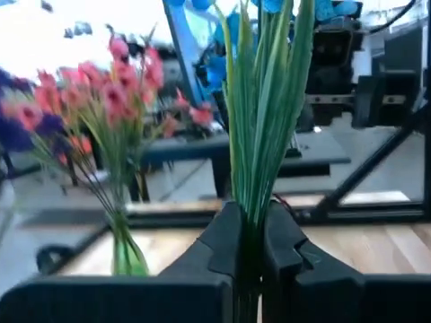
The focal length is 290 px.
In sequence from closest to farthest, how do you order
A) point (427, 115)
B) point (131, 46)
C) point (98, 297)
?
point (98, 297)
point (131, 46)
point (427, 115)

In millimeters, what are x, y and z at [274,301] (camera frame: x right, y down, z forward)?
(14, 34, 70)

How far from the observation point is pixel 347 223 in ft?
1.956

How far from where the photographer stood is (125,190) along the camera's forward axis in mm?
476

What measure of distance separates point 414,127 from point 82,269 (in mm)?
691

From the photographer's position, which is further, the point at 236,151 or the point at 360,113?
the point at 360,113

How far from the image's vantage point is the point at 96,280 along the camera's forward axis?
0.035 meters

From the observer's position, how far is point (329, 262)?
6.3 centimetres

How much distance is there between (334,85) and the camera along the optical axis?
33.4 centimetres

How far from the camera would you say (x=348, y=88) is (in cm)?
33.1

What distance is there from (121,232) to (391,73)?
17.69 inches

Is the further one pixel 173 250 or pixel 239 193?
pixel 173 250

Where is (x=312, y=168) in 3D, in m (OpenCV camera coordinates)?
(0.299, 0.021, 0.890)

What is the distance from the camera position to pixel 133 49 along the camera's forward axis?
15.40 inches

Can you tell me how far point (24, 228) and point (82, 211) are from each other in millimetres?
604

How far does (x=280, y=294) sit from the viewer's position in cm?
6.5

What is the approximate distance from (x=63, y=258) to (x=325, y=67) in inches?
23.28
